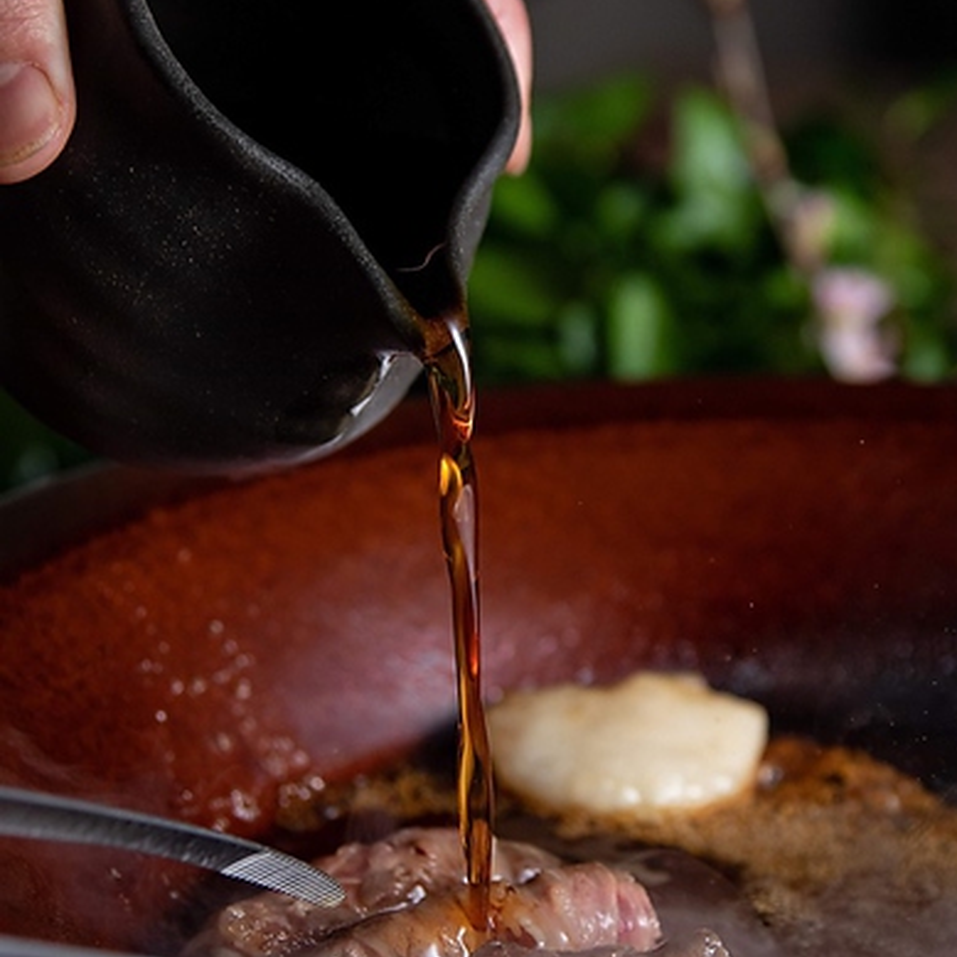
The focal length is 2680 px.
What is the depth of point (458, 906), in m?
0.43
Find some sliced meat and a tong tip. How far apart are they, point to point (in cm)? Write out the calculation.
Sliced meat: pixel (512, 923), depth ≈ 43.1 cm
Tong tip: pixel (286, 877), depth ≈ 41.8 cm
Offset across the image ≈ 3.6 cm
Depth offset = 43.1 - 41.8 = 1.3 cm
Distance = √(offset across the image² + depth offset²) = √(3.6² + 1.3²) = 3.8 cm
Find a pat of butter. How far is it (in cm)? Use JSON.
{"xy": [628, 744], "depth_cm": 50.6}
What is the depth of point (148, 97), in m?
0.40
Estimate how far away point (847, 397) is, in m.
0.55
